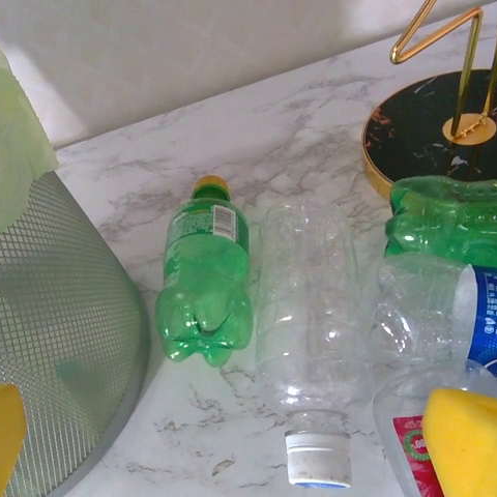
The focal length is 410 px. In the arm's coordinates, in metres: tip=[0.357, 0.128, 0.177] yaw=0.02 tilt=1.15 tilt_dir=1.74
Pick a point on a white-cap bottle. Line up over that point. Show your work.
White-cap bottle: at (308, 331)
Where the gripper would land: below the image
Error right in the image ≈ 0.011 m
Error up in the image ≈ 0.076 m
Image right, in the arm's axes = (cos(yaw), sin(yaw)) = (cos(0.02), sin(0.02)) = (1.000, 0.020)
Image up, in the arm's axes = (-sin(yaw), cos(yaw)) = (-0.020, 1.000)
Move = error right · image right + error up · image up = 0.011 · (1.000, 0.020) + 0.076 · (-0.020, 1.000) = (0.009, 0.076) m
Target = tip + move = (0.357, 0.128) + (0.009, 0.076) = (0.366, 0.204) m
Length of the move = √(0.009² + 0.076²) = 0.077 m
Lined up before moving (within 0.02 m)? 0.077 ≥ 0.02, so no
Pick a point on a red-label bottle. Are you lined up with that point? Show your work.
Red-label bottle: at (405, 440)
Where the gripper would land: below the image
Error right in the image ≈ 0.045 m
Error up in the image ≈ 0.017 m
Image right, in the arm's axes = (cos(yaw), sin(yaw)) = (cos(0.02), sin(0.02)) = (1.000, 0.020)
Image up, in the arm's axes = (-sin(yaw), cos(yaw)) = (-0.020, 1.000)
Move = error right · image right + error up · image up = 0.045 · (1.000, 0.020) + 0.017 · (-0.020, 1.000) = (0.045, 0.018) m
Target = tip + move = (0.357, 0.128) + (0.045, 0.018) = (0.402, 0.146) m
Length of the move = √(0.045² + 0.018²) = 0.048 m
Lined up (within 0.02 m)? 0.048 ≥ 0.02, so no
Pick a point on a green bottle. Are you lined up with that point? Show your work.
Green bottle: at (204, 280)
Where the gripper would land: below the image
Error right in the image ≈ -0.048 m
Error up in the image ≈ 0.119 m
Image right, in the arm's axes = (cos(yaw), sin(yaw)) = (cos(0.02), sin(0.02)) = (1.000, 0.020)
Image up, in the arm's axes = (-sin(yaw), cos(yaw)) = (-0.020, 1.000)
Move = error right · image right + error up · image up = -0.048 · (1.000, 0.020) + 0.119 · (-0.020, 1.000) = (-0.050, 0.118) m
Target = tip + move = (0.357, 0.128) + (-0.050, 0.118) = (0.307, 0.246) m
Length of the move = √((-0.050)² + 0.118²) = 0.128 m
Lined up (within 0.02 m)? 0.128 ≥ 0.02, so no
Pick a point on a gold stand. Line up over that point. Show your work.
Gold stand: at (449, 135)
Where the gripper would land: below the image
Error right in the image ≈ 0.136 m
Error up in the image ≈ 0.234 m
Image right, in the arm's axes = (cos(yaw), sin(yaw)) = (cos(0.02), sin(0.02)) = (1.000, 0.020)
Image up, in the arm's axes = (-sin(yaw), cos(yaw)) = (-0.020, 1.000)
Move = error right · image right + error up · image up = 0.136 · (1.000, 0.020) + 0.234 · (-0.020, 1.000) = (0.131, 0.237) m
Target = tip + move = (0.357, 0.128) + (0.131, 0.237) = (0.488, 0.365) m
Length of the move = √(0.131² + 0.237²) = 0.271 m
Lined up before moving (within 0.02 m)? 0.271 ≥ 0.02, so no
